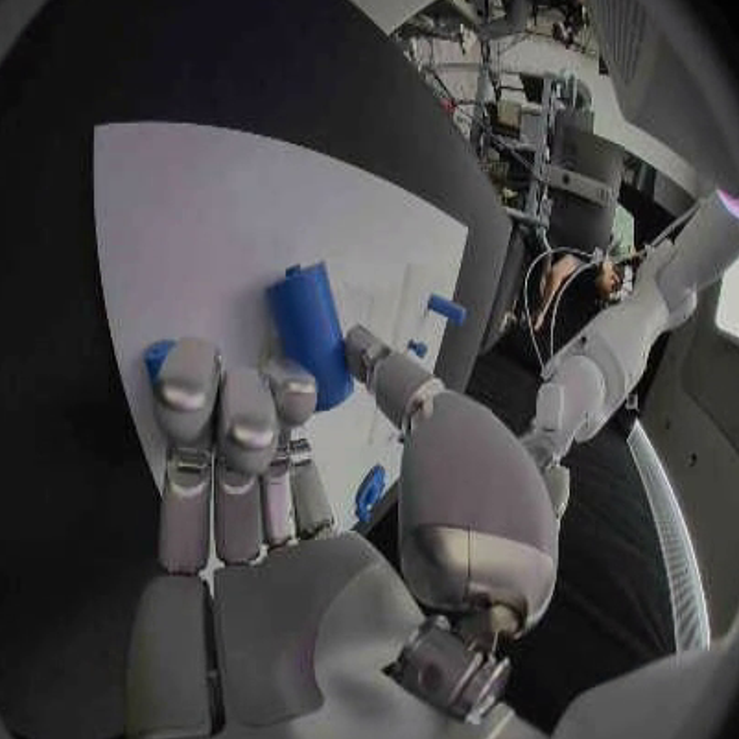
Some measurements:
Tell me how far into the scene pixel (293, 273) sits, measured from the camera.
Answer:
12.0 centimetres, roughly.
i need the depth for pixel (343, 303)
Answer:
The camera is 17.7 centimetres from pixel (343, 303).
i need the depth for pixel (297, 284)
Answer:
Roughly 11.3 centimetres from the viewpoint.
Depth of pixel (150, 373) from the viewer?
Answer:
Around 7.9 centimetres.
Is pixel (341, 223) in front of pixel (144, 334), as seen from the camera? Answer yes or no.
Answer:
No.
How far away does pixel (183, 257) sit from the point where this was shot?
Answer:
8.4 centimetres, roughly.
